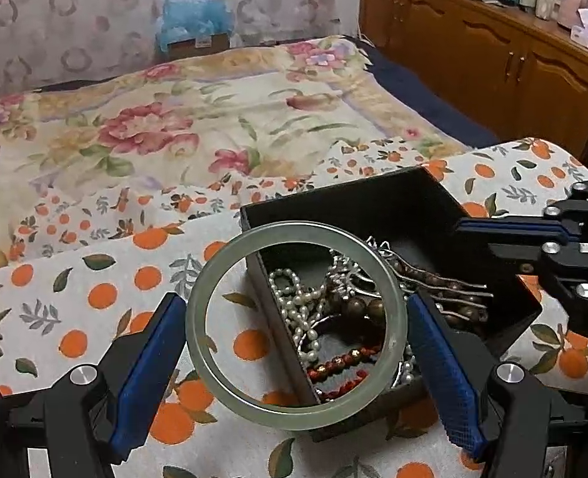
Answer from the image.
Q1. How much more depth does the bed at (174, 149) have than the orange-print bedspread at (61, 324)? Use a full sentence.
A1. Seen from the camera, the bed at (174, 149) lies further off than the orange-print bedspread at (61, 324) by about 24.7 in.

Q2. What's the distance between the spot at pixel (108, 395) and the orange-print bedspread at (61, 324)? Use a full sentence.
A2. Between the spot at pixel (108, 395) and the orange-print bedspread at (61, 324), the distance is 7.4 in.

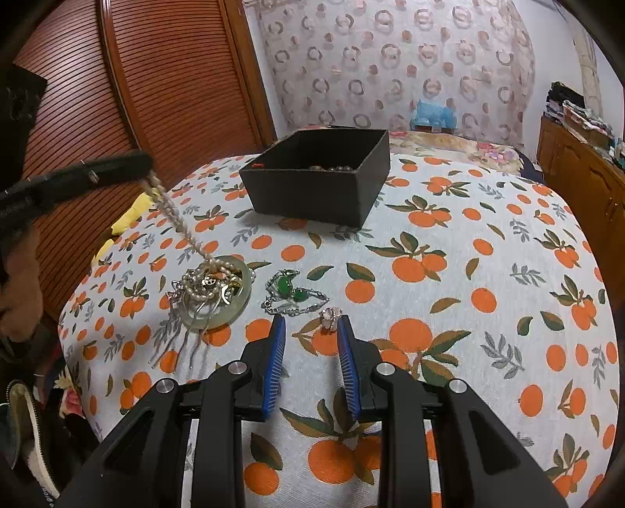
Q3. What's the distance between the open black cardboard box at (324, 179) and the orange-printed white tablecloth at (488, 273)? Use a full sentence.
A3. Between the open black cardboard box at (324, 179) and the orange-printed white tablecloth at (488, 273), the distance is 6.2 in.

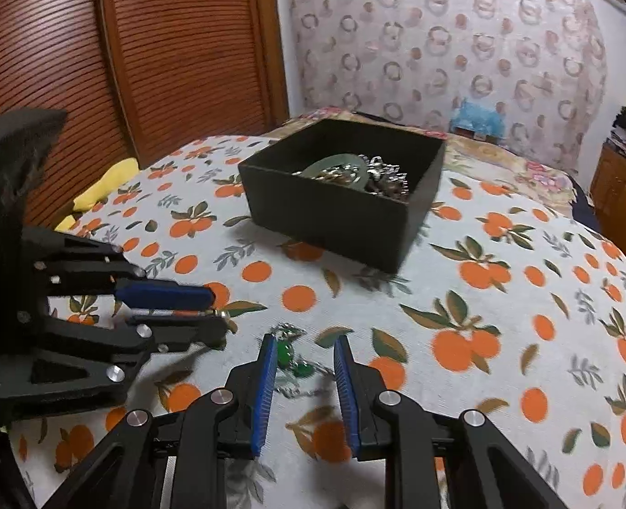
Q4. What's the distance between the black box at (330, 214) and the spot at pixel (114, 223)? Use a full sentence.
A4. Between the black box at (330, 214) and the spot at pixel (114, 223), the distance is 10.5 in.

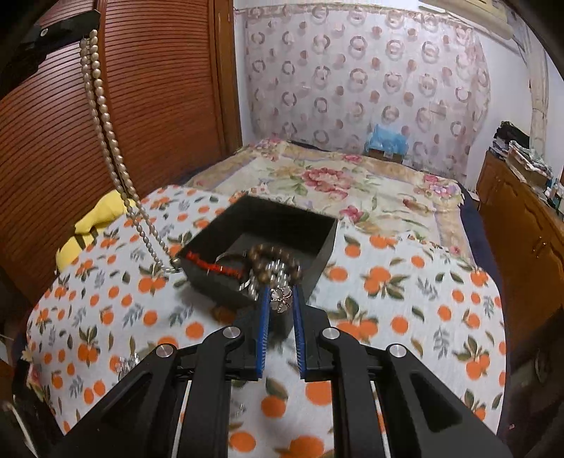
Q5. What's the distance between the silver flower-shaped charm at (281, 298) and the ribbed brown wardrobe door at (141, 106)? Use a full sentence.
A5. Between the silver flower-shaped charm at (281, 298) and the ribbed brown wardrobe door at (141, 106), the distance is 40.5 in.

